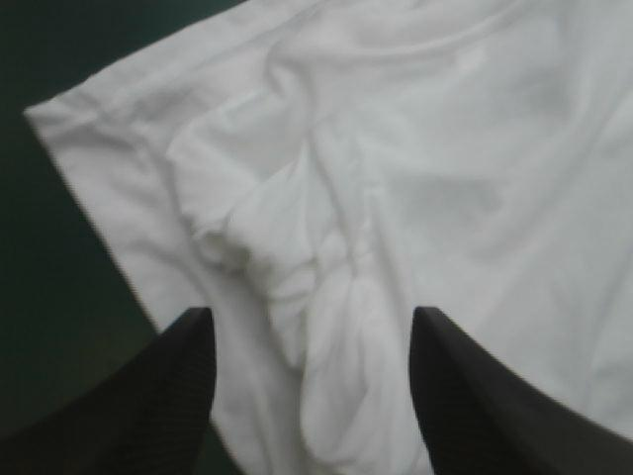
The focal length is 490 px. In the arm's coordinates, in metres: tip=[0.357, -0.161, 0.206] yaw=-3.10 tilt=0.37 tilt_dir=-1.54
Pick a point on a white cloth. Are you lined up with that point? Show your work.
White cloth: at (311, 168)
Going straight down, the gripper lands at: (315, 278)
Error right in the picture ≈ -0.001 m
Error up in the picture ≈ 0.054 m
Picture right, in the arm's axes = (cos(yaw), sin(yaw)) = (cos(-3.10), sin(-3.10)) = (-0.999, -0.042)
Picture up, in the arm's axes = (-sin(yaw), cos(yaw)) = (0.042, -0.999)
Move = error right × picture right + error up × picture up = -0.001 × (-0.999, -0.042) + 0.054 × (0.042, -0.999) = (0.003, -0.054) m
Target = tip + move = (0.357, -0.161) + (0.003, -0.054) = (0.360, -0.215) m
Length of the move = √(0.003² + (-0.054)²) = 0.054 m
Lined up (within 0.02 m)? 0.054 ≥ 0.02, so no
